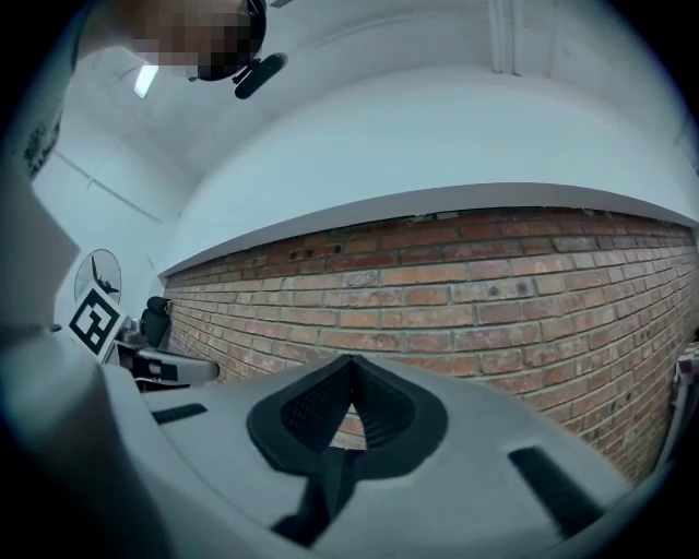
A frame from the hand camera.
Say how much deeper point (265, 285) sits than point (358, 259). Report lengths in meters. Just the number.
0.122
Of point (424, 337) and point (288, 142), which sits deeper in the scene?
point (288, 142)
What's the depth to point (265, 307) (meters)? Just the number.
0.593
Is the gap between the camera and point (214, 328) smaller than 0.3 m? True or false?
false
